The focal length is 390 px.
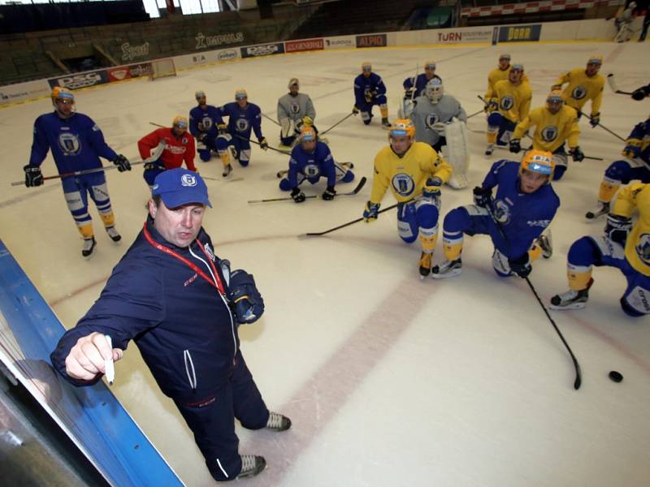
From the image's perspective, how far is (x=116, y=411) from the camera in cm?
164

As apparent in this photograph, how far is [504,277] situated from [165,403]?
9.81ft

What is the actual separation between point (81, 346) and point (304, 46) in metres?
21.6

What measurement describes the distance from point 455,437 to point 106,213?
4187 mm

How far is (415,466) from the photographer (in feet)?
7.08

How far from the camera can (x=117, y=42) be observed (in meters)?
18.6

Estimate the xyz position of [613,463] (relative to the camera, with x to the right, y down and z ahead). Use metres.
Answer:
(1.57, 1.20, 2.10)

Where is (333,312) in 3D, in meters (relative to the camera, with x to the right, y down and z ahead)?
(0.07, 0.59, 3.27)

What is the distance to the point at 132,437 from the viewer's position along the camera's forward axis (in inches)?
63.9

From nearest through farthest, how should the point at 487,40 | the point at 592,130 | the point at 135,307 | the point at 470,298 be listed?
the point at 135,307
the point at 470,298
the point at 592,130
the point at 487,40

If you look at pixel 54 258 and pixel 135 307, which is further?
pixel 54 258

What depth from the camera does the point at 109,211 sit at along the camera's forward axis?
4.41 m

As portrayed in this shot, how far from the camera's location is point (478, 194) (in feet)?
11.2

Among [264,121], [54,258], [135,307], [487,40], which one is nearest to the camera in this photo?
[135,307]

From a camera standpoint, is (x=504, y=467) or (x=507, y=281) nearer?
(x=504, y=467)

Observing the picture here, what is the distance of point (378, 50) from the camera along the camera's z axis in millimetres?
17938

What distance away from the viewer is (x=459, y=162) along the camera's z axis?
523cm

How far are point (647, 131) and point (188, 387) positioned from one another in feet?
16.1

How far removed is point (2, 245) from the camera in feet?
12.0

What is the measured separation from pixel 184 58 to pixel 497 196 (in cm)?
1833

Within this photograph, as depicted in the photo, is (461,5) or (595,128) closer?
(595,128)

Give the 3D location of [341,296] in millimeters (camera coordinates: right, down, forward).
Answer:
(149, 475, 3443)

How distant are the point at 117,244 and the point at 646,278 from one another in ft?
16.7
